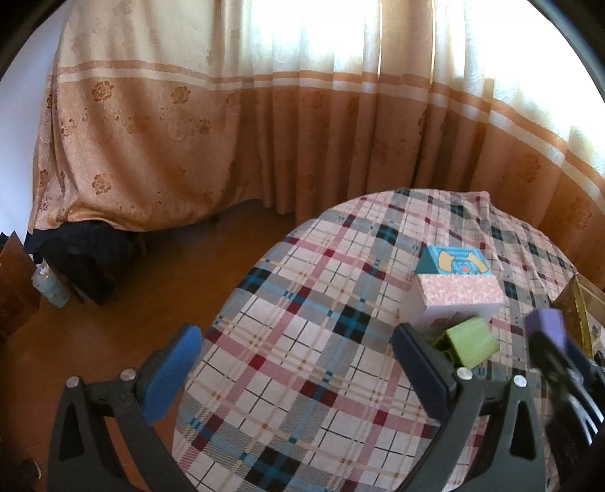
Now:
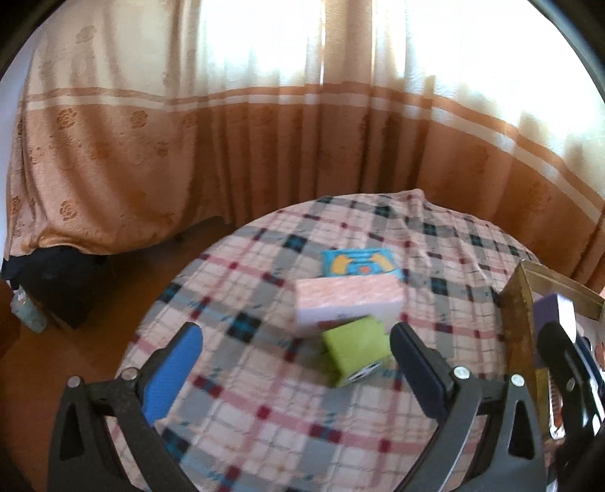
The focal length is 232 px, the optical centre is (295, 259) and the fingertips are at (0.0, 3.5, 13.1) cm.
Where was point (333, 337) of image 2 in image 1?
[453, 335]
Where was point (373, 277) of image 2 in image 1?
[480, 276]
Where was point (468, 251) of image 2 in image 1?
[529, 259]
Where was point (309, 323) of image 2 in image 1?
[427, 319]
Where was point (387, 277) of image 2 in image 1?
[490, 277]
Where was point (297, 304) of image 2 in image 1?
[428, 300]
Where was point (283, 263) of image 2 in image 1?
[380, 254]
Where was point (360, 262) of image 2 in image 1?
[461, 260]
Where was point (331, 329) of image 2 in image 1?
[451, 327]
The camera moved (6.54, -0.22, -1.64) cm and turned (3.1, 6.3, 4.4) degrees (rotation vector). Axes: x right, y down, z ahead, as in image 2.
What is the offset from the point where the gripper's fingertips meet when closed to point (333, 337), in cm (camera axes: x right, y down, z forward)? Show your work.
Same point in image 1: (453, 335)
Lens distortion: too large to triangulate
Estimated depth ≈ 13.7 cm
Right of the camera ≈ 2.3 cm
Down from the camera ≈ 4.8 cm
Offset = (right, down, depth) - fingertips = (2.3, 4.8, 13.7) - (0.0, 3.5, 13.1) = (2.3, 1.3, 0.6) cm
Between the fingers? maybe
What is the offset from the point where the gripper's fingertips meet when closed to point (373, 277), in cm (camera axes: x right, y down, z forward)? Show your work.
Same point in image 1: (480, 276)
Lens distortion: too large to triangulate
Estimated depth ≈ 16.1 cm
Right of the camera ≈ 5.6 cm
Down from the camera ≈ 1.3 cm
Offset = (right, down, depth) - fingertips = (5.6, 1.3, 16.1) - (0.0, 3.5, 13.1) = (5.6, -2.2, 3.0) cm
Between the fingers? no
